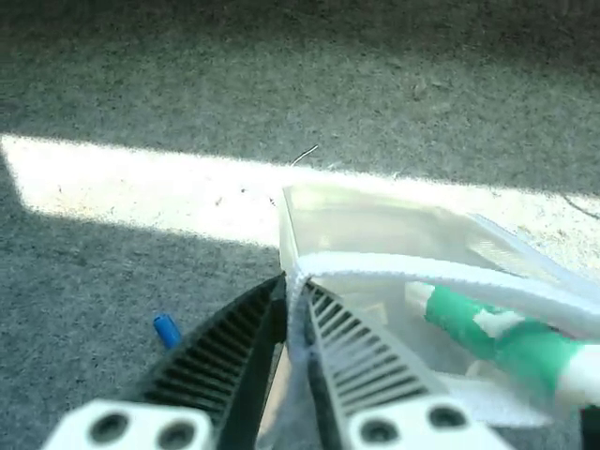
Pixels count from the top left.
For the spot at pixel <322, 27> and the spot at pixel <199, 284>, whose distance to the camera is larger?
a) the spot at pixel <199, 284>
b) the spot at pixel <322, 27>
b) the spot at pixel <322, 27>
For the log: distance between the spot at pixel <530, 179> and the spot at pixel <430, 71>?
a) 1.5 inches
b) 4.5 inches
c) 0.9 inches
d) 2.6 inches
b) 4.5 inches
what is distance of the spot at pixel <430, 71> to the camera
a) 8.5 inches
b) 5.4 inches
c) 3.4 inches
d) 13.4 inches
d) 13.4 inches
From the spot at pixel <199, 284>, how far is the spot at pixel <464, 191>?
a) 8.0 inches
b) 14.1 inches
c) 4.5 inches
a) 8.0 inches
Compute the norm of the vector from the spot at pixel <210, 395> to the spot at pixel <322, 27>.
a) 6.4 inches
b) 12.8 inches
b) 12.8 inches
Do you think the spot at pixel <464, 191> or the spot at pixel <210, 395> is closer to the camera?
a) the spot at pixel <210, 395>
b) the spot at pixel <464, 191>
a) the spot at pixel <210, 395>
